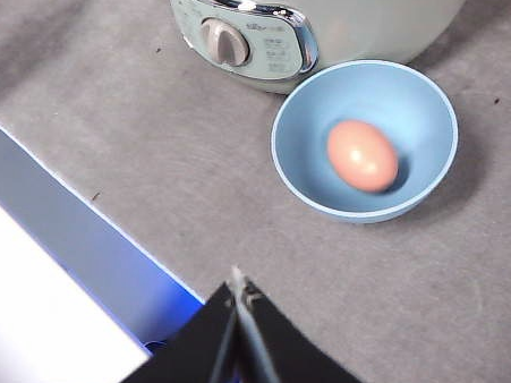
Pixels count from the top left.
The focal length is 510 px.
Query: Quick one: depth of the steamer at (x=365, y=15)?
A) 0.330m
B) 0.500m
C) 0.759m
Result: A) 0.330m
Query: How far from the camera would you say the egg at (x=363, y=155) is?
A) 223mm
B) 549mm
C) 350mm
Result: C) 350mm
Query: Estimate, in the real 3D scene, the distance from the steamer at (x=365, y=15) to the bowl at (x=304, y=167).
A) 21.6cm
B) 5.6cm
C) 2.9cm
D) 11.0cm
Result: D) 11.0cm
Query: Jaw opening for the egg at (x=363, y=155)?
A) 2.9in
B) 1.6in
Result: B) 1.6in
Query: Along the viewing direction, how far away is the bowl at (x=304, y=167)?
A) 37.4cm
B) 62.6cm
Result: A) 37.4cm
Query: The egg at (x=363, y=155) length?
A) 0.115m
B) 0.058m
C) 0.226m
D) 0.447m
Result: B) 0.058m
